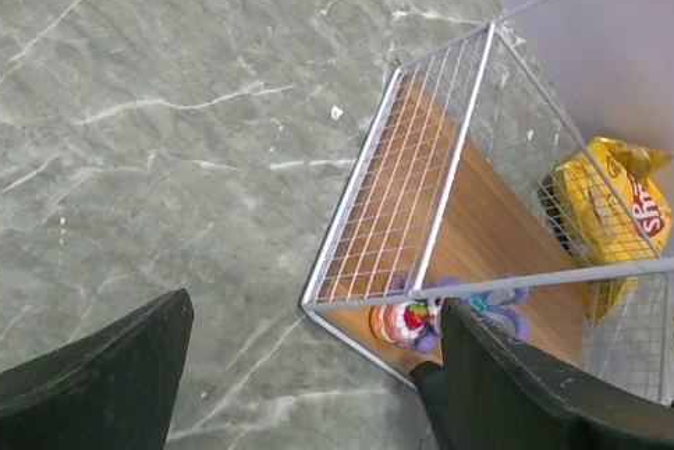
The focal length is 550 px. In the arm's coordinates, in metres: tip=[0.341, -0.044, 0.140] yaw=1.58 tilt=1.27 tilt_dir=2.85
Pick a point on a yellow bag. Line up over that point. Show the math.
Yellow bag: at (598, 227)
Going straight down, the gripper lands at: (122, 334)
Gap right in the picture ≈ 0.409 m
Gap up in the picture ≈ 0.125 m
Picture right, in the arm's axes = (cos(yaw), sin(yaw)) = (cos(1.58), sin(1.58)) = (-0.009, 1.000)
Picture up, in the arm's axes = (-sin(yaw), cos(yaw)) = (-1.000, -0.009)
Move = gap right * picture right + gap up * picture up = 0.409 * (-0.009, 1.000) + 0.125 * (-1.000, -0.009) = (-0.129, 0.408) m
New position = tip + move = (0.341, -0.044) + (-0.129, 0.408) = (0.212, 0.364) m
Length of the move = sqrt((-0.129)^2 + 0.408^2) = 0.428 m
Lined up already (within 0.02 m)? 0.428 >= 0.02, so no
